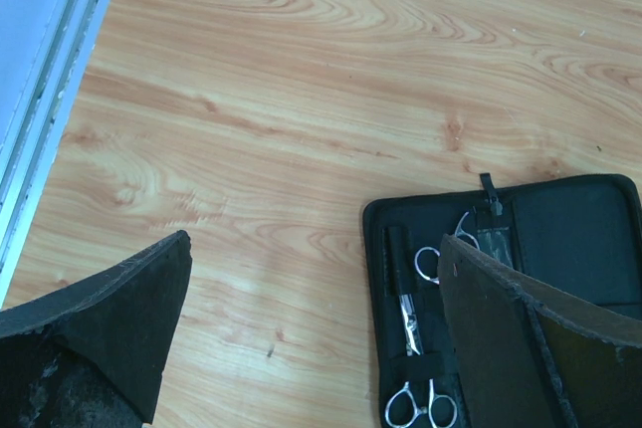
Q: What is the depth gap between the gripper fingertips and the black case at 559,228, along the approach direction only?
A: Only counting the approach direction, the black case at 559,228 is forward of the fingertip plane by 111 mm.
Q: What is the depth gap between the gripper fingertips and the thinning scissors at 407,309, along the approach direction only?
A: Only counting the approach direction, the thinning scissors at 407,309 is forward of the fingertip plane by 59 mm.
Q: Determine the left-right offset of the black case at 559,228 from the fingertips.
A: To line the gripper up with the black case at 559,228, it needs to move 193 mm to the right.
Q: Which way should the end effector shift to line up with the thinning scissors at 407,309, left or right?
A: To bring the tool in line with the thinning scissors at 407,309, nudge it right.
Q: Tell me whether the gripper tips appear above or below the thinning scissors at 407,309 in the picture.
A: The gripper tips appear above the thinning scissors at 407,309 in the picture.
